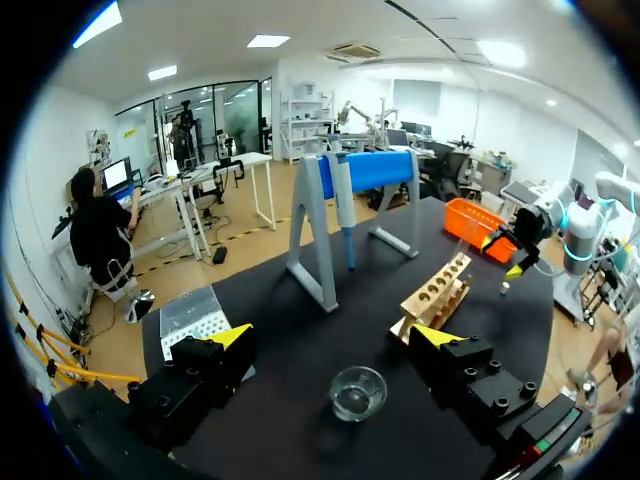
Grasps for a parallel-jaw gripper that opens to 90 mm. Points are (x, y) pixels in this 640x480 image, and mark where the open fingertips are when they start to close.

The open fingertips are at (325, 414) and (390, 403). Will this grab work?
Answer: Yes

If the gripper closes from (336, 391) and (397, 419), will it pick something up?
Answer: No

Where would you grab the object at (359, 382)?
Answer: [[326, 387], [381, 414]]

